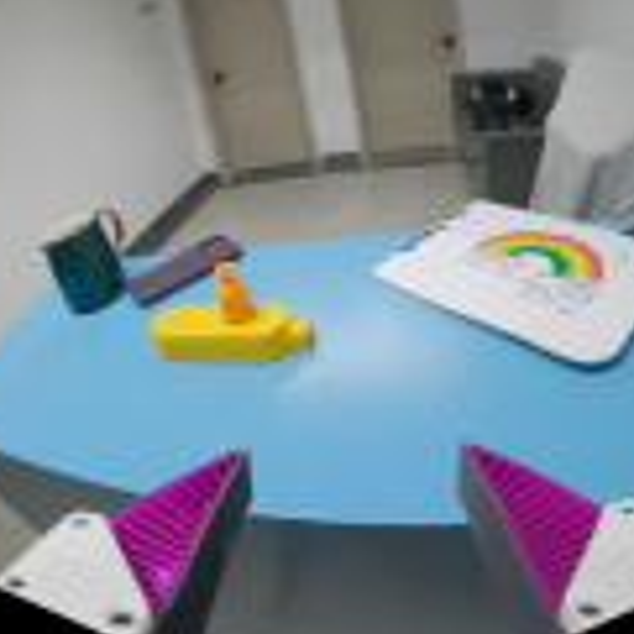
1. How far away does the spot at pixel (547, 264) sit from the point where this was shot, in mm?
441 millimetres
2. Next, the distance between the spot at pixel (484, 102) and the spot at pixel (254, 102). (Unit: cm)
202.1 centimetres
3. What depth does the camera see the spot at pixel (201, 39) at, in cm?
327.0 centimetres
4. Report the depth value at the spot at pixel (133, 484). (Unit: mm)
336 millimetres
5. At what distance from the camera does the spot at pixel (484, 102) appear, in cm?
234.9 centimetres
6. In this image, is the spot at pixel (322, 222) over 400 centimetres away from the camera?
No
